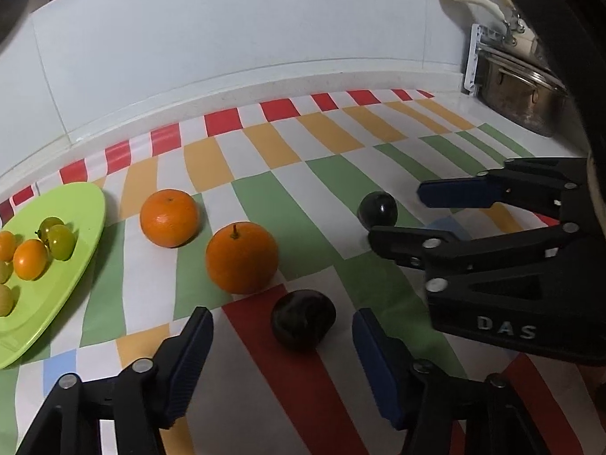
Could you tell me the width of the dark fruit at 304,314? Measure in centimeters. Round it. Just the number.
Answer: 3
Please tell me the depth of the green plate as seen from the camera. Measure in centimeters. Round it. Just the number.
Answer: 22
